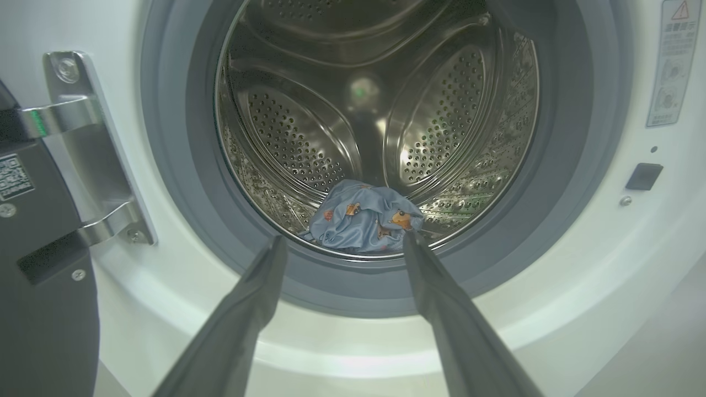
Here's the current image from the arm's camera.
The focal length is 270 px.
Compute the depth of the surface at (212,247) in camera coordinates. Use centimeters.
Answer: 21.5
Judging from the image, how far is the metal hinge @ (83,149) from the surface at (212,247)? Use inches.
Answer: 4.2
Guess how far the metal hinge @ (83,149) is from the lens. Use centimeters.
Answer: 15.7
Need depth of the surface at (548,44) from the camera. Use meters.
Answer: 0.180
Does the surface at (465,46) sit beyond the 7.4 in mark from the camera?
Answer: Yep.
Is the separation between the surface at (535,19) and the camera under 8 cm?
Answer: Nope.
